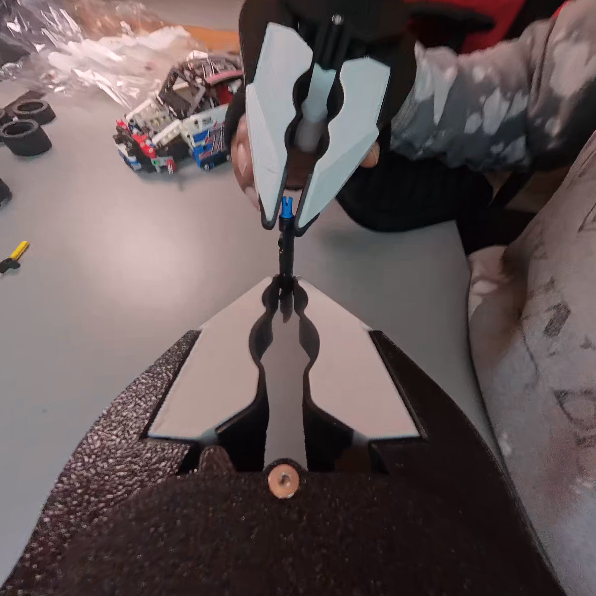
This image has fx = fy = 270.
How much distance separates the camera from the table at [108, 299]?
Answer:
About 22.3 cm
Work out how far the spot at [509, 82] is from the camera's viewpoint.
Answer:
About 24.5 cm
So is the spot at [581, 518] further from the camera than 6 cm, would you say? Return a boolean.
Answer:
True
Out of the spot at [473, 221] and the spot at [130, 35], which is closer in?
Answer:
The spot at [473, 221]
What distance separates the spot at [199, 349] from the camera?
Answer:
About 8.7 cm
